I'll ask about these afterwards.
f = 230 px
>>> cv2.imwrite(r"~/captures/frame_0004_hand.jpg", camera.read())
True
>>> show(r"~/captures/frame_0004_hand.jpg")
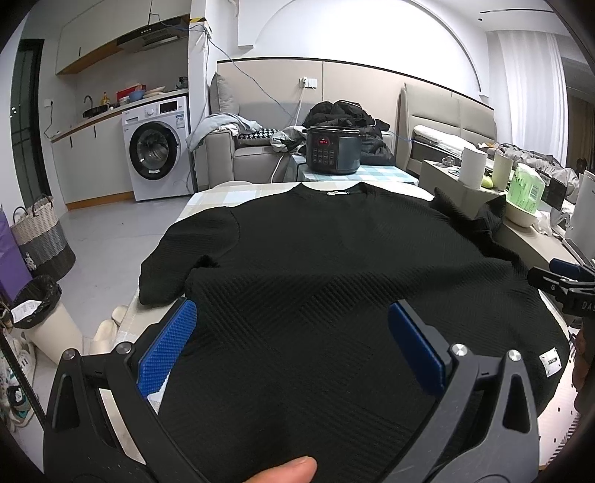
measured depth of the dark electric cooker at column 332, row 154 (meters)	1.073
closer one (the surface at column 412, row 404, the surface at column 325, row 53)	surface at column 412, row 404
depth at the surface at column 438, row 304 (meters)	0.316
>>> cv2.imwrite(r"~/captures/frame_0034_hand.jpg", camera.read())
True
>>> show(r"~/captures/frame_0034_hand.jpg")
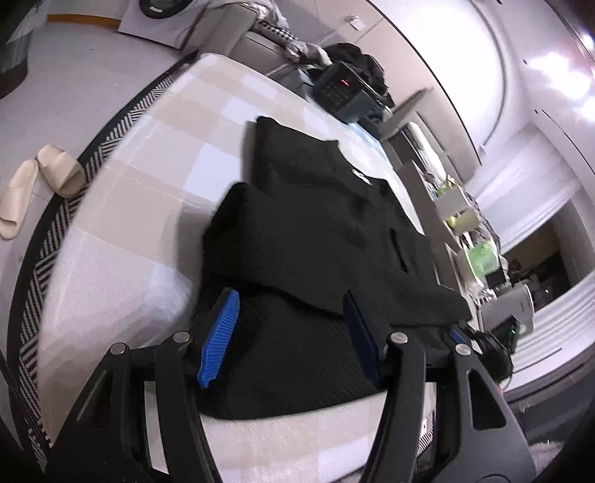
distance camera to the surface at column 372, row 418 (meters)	0.208
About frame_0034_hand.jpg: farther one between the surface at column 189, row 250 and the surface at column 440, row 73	surface at column 440, row 73
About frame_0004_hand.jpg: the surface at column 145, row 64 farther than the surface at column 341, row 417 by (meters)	1.636
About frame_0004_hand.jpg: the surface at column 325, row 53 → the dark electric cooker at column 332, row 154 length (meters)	2.286
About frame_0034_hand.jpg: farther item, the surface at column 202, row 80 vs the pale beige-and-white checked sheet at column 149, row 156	surface at column 202, row 80
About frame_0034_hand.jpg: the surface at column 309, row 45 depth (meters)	1.206
